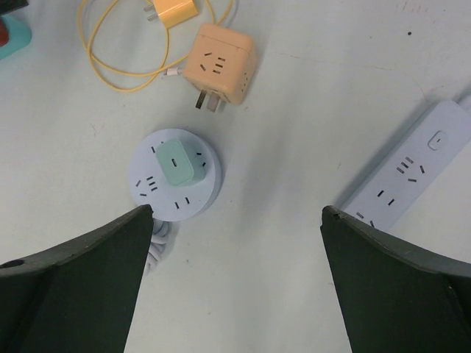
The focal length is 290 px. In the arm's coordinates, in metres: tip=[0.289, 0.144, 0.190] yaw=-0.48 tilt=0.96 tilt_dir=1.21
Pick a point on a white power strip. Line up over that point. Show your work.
White power strip: at (440, 134)
Spot straight below the gripper: (265, 202)
Offset right in the image ~ 0.168 m
Offset up in the image ~ 0.064 m
Image right, in the arm's axes = (cos(yaw), sin(yaw)) = (cos(-0.48), sin(-0.48)) = (0.887, -0.462)
Image up, in the arm's axes = (-sin(yaw), cos(yaw)) = (0.462, 0.887)
Move = offset right * image right + offset up * image up = 0.168 * (0.887, -0.462) + 0.064 * (0.462, 0.887) = (0.179, -0.021) m
New position = tip + move = (0.289, 0.144) + (0.179, -0.021) = (0.468, 0.123) m
Distance to move = sqrt(0.179**2 + (-0.021)**2) = 0.180 m
Lined up before moving (within 0.02 m)? 0.180 >= 0.02, so no
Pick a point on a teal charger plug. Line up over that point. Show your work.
Teal charger plug: at (180, 163)
Spot straight below the gripper: (265, 202)
Offset right in the image ~ -0.070 m
Offset up in the image ~ 0.038 m
Image right, in the arm's axes = (cos(yaw), sin(yaw)) = (cos(-0.48), sin(-0.48)) = (0.887, -0.462)
Image up, in the arm's axes = (-sin(yaw), cos(yaw)) = (0.462, 0.887)
Move = offset right * image right + offset up * image up = -0.070 * (0.887, -0.462) + 0.038 * (0.462, 0.887) = (-0.045, 0.066) m
New position = tip + move = (0.289, 0.144) + (-0.045, 0.066) = (0.244, 0.210) m
Distance to move = sqrt((-0.045)**2 + 0.066**2) = 0.080 m
Lined up before moving (within 0.02 m)? 0.080 >= 0.02, so no
